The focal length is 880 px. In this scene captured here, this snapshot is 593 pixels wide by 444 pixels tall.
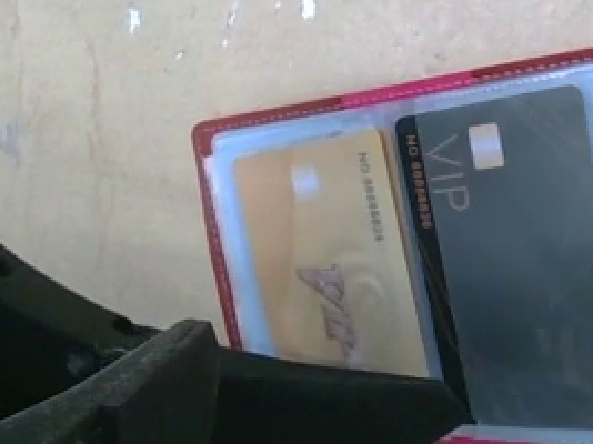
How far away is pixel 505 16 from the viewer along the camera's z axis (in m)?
0.217

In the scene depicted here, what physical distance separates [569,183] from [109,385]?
125 mm

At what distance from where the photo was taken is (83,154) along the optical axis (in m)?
0.326

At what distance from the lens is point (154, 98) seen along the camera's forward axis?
0.299m

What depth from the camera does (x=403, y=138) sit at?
22.9 cm

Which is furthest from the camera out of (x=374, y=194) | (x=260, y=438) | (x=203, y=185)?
(x=203, y=185)

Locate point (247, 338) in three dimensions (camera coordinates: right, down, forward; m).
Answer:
(-0.015, 0.037, 0.281)

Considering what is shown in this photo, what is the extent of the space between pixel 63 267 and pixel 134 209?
0.049m

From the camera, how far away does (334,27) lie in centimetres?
24.9

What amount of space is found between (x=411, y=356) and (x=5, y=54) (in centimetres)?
19.8

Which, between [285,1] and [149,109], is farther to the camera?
[149,109]

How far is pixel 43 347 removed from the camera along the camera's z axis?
19.8 cm

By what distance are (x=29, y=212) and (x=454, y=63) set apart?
7.58 inches

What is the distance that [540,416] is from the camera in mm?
220

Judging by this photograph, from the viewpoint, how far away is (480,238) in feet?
0.718

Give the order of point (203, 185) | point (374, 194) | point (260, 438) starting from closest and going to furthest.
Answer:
1. point (260, 438)
2. point (374, 194)
3. point (203, 185)

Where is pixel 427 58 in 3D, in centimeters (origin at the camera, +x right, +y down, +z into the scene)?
(3.5, -4.4, 23.2)

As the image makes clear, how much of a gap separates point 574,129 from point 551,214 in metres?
0.021

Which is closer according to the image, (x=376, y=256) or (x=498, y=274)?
(x=498, y=274)

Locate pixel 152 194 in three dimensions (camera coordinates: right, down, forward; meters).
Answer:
(-0.048, -0.009, 0.309)

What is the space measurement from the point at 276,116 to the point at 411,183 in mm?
56

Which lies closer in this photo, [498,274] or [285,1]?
[498,274]

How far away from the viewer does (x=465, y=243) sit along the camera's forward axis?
0.222m
